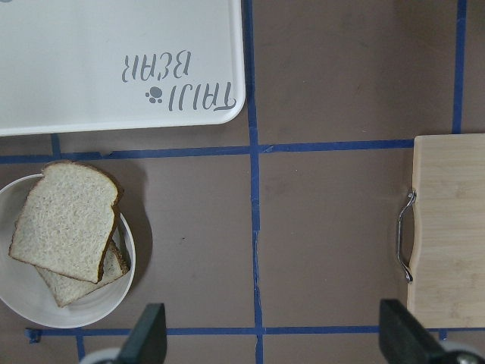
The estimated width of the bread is 10.2 cm.
